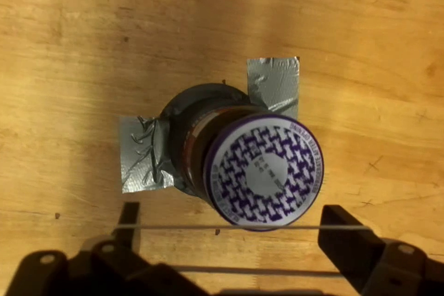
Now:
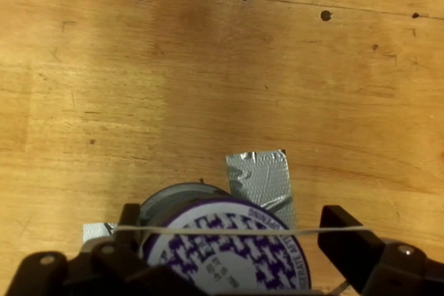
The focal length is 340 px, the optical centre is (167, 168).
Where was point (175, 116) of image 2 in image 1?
[205, 17]
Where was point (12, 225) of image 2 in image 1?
[55, 114]
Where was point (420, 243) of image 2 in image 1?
[389, 142]
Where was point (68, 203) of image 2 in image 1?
[105, 96]
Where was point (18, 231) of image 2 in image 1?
[61, 120]
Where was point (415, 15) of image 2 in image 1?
out of view
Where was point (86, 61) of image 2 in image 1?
out of view
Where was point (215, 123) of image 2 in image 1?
[241, 27]
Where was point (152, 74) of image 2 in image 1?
out of view
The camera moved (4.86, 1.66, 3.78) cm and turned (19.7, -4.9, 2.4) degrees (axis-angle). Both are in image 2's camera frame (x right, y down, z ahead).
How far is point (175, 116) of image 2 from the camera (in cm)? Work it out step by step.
In image 1: (205, 17)
Lens distortion: small
Corrected for the turn = (205, 17) rotated by (-19.7, 4.9, -2.4) degrees = (227, 140)
Shift in x = 227 − 175 = 52 px
Pixels from centre = 227 − 167 = 60 px
Depth = (focal length × move right − pixels from centre × move ahead) / shift = (340 × 4.86 − 60 × 3.78) / 52 = (1652.4 − 226.8) / 52 = 1425.6 / 52 = 27.4 cm
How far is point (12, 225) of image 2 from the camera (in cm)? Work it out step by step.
In image 1: (55, 114)
Lens distortion: small
Corrected for the turn = (55, 114) rotated by (-19.7, 4.9, -2.4) degrees = (86, 236)
Shift in x = 86 − 12 = 74 px
Pixels from centre = 86 − 167 = -81 px
Depth = (focal length × move right − pixels from centre × move ahead) / shift = (340 × 4.86 − (-81) × 3.78) / 74 = (1652.4 − (-306.18)) / 74 = 1958.58 / 74 = 26.5 cm
